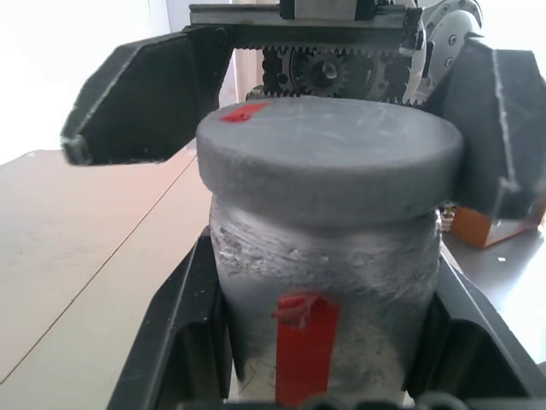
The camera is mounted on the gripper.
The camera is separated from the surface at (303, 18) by 10cm.
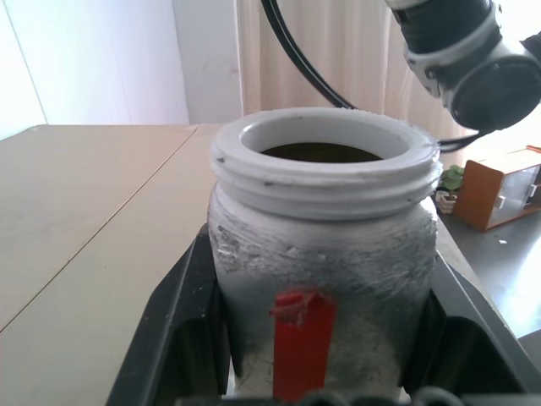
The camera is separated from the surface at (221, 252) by 6cm.
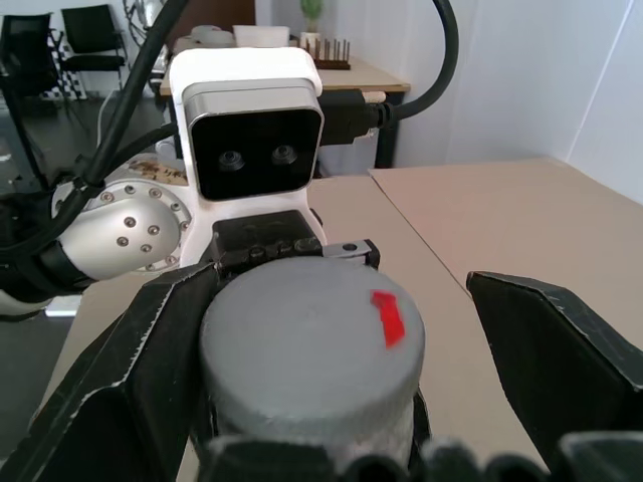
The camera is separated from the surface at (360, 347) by 8cm.
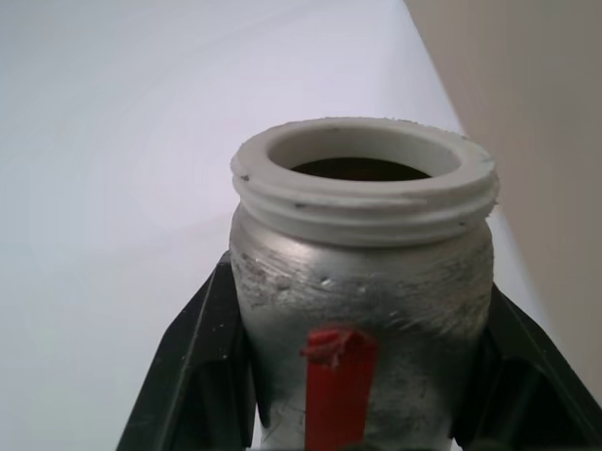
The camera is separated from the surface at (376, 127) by 7cm.
